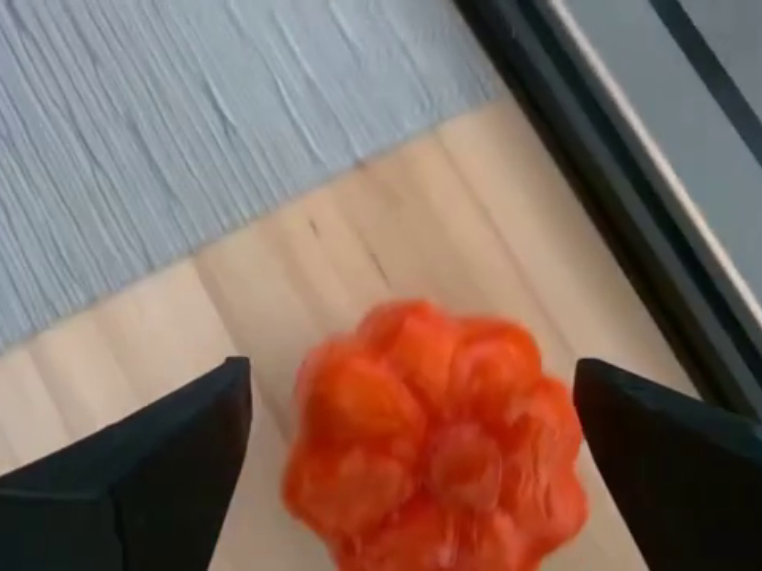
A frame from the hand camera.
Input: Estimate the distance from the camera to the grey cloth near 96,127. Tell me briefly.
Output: Roughly 17.1 centimeters.
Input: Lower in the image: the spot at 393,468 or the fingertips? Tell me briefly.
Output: The spot at 393,468 is lower in the image.
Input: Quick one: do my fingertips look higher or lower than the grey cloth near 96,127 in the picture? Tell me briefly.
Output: In the picture, the fingertips appear lower than the grey cloth near 96,127.
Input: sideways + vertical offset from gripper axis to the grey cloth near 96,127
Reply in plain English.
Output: 10.3 centimeters to the left and 4.6 centimeters up to line up with the grey cloth near 96,127.
